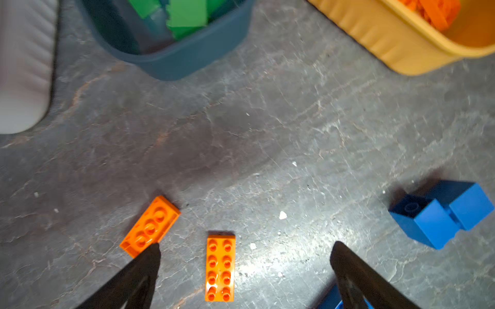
Keeping the gripper fixed, does the green lego at pixel (143, 12) need to slide rightward to come in line with it?
Answer: yes
Hey, quick one: is the teal container at pixel (178, 58) or the orange brick at pixel (158, 218) farther from the gripper's fingertips?
Answer: the teal container
The white container at pixel (40, 18) remains still. In the picture, must the orange brick at pixel (158, 218) travel down or up to get to it?
Answer: up
When the white container at pixel (40, 18) is moved to the green lego at pixel (143, 12), does it go right or left in the photo?
Answer: right
